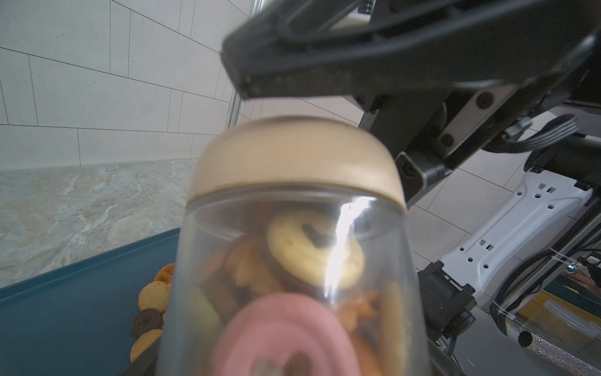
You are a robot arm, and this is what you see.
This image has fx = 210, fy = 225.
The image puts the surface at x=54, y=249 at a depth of 12 inches.
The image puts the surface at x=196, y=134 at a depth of 28 inches.
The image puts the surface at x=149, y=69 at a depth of 21 inches.
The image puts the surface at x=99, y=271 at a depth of 12 inches.
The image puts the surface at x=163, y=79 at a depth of 22 inches.
